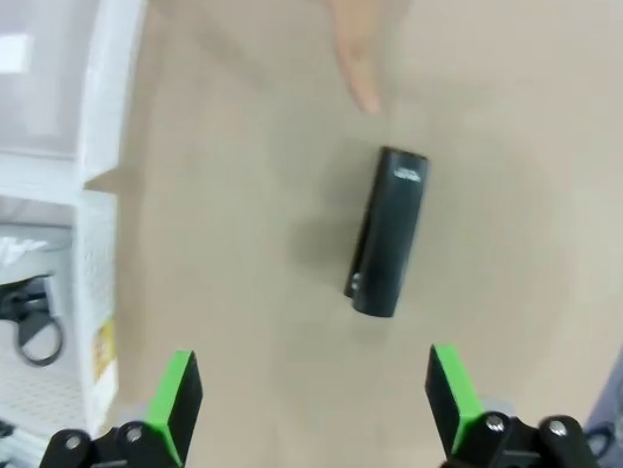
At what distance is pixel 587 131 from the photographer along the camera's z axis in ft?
0.98

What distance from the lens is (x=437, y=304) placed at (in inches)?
13.24

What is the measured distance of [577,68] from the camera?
0.29 metres

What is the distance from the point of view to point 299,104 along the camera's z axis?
0.30 m

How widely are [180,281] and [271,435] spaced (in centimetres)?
16.9

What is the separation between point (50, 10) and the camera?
282mm

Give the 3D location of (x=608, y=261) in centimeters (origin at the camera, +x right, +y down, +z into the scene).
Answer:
(27.1, 2.5, 32.4)

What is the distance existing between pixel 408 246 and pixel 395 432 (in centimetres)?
19.9

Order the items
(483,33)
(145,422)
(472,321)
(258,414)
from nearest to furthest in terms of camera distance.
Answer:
(145,422) < (483,33) < (472,321) < (258,414)

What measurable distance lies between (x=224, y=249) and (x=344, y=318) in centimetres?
11.1

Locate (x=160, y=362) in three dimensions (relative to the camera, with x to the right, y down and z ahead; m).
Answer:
(-0.134, 0.114, 0.354)

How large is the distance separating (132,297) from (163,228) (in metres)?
0.07

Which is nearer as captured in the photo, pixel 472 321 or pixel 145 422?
pixel 145 422

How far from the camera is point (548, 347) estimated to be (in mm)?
345

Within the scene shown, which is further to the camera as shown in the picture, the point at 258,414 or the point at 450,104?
the point at 258,414

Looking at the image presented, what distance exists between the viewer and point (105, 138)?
274 millimetres

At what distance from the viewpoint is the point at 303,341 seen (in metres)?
0.34

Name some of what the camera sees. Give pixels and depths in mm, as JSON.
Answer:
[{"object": "white sticker", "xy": [8, 53], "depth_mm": 290}]
